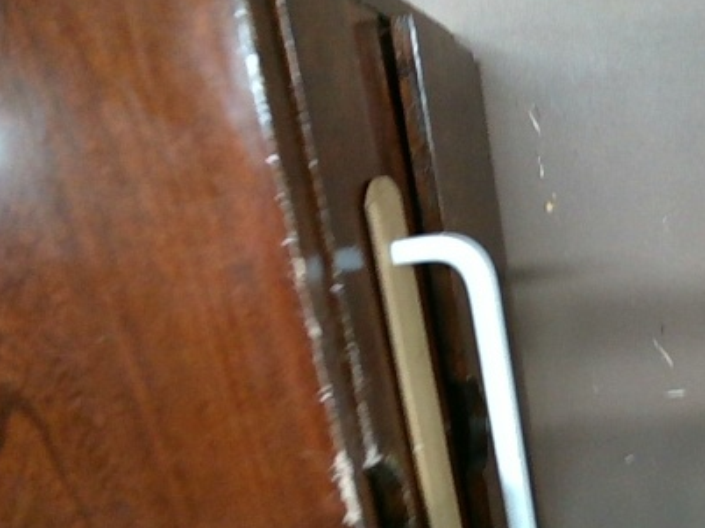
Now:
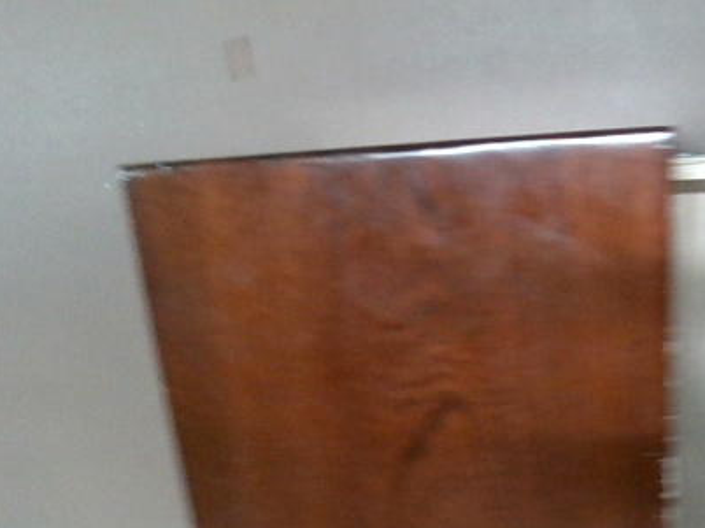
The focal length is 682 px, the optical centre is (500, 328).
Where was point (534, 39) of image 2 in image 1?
out of view
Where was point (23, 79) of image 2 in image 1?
out of view
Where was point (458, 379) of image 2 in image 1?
[10, 364]
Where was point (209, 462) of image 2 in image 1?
out of view
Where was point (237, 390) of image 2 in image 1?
out of view
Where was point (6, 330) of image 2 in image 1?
out of view
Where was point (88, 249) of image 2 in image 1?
out of view
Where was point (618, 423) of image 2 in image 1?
[246, 408]
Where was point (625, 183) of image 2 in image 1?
out of view
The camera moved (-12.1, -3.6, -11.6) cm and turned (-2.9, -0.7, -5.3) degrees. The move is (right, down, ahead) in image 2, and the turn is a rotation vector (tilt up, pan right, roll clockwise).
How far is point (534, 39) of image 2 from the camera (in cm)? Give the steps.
Match in image 1: out of view, so can't triangulate
Depth by eye ≈ 46.2 cm
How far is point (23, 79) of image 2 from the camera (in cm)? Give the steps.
Match in image 1: out of view, so can't triangulate
Depth by eye ≈ 55.6 cm
